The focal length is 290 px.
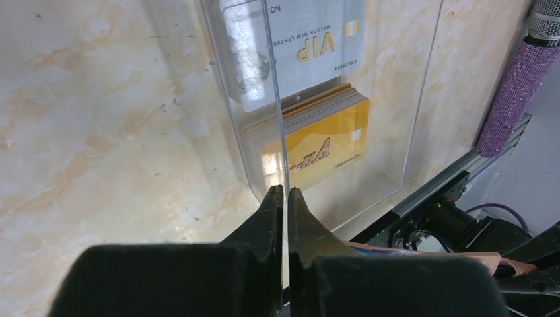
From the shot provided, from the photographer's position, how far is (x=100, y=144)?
14.0 cm

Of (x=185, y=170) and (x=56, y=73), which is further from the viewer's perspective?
(x=185, y=170)

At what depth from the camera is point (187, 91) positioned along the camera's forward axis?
0.152 m

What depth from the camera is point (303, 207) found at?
113 millimetres

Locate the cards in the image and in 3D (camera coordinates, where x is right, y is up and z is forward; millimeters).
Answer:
[317, 148], at (22, 6, 190)

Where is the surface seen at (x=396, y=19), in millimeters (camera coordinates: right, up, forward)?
(85, 106, 215)

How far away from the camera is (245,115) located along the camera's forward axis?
17.5 cm

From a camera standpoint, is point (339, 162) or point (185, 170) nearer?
point (185, 170)

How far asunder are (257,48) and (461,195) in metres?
0.546

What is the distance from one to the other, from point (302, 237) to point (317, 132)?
0.109m

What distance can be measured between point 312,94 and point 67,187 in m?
0.148

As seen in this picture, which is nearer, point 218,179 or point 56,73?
point 56,73

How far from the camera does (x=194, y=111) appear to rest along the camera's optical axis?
0.525ft

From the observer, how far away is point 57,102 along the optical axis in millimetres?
122

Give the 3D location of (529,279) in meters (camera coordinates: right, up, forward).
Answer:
(0.217, -0.107, 0.250)

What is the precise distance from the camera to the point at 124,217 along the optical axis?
16.8 cm

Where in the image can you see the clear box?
(412, 92)

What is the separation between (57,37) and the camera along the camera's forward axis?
0.366ft

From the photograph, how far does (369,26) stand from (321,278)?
0.689 ft
